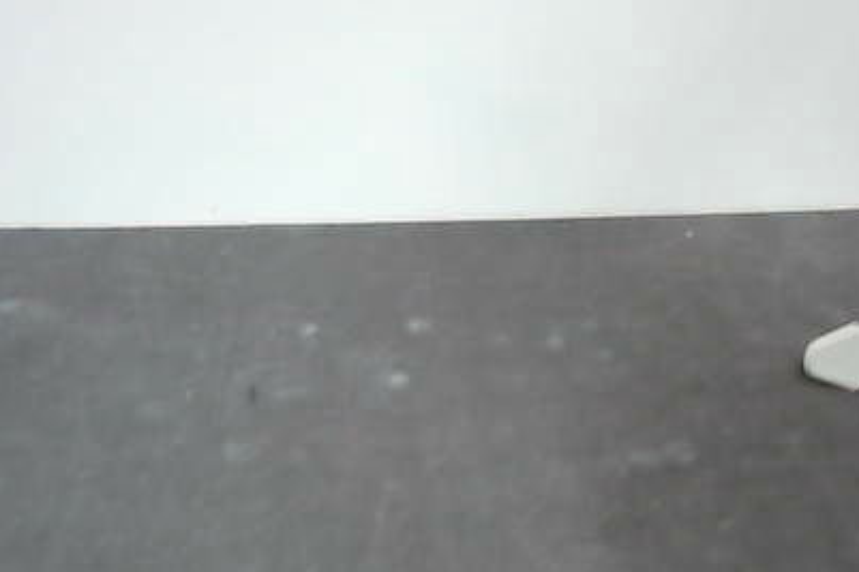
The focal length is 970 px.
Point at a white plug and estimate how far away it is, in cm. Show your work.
Pixel: (847, 356)
Edges: (844, 326), (844, 388)
Size in the image = 388 - 326 = 62 px
Actual size ≈ 3.1 cm
Depth = focal length · actual size / size in the image = 970 · 3.1 / 62 = 48.5 cm
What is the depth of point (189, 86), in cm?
66.3
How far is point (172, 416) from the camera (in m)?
0.465
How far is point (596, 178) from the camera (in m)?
0.723
